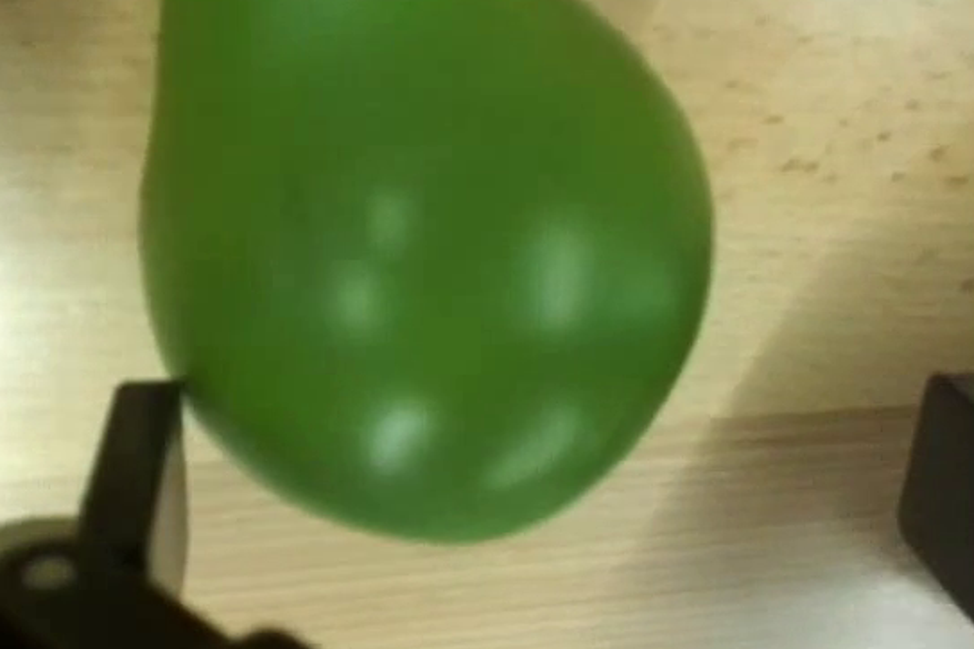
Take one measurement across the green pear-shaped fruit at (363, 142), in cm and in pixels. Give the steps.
True size ≈ 5.6 cm
Edges: (151, 142), (693, 142)
Apparent size = 693 − 151 = 542 px
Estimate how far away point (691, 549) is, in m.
0.228
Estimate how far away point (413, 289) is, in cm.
12.3
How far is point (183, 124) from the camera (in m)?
0.135
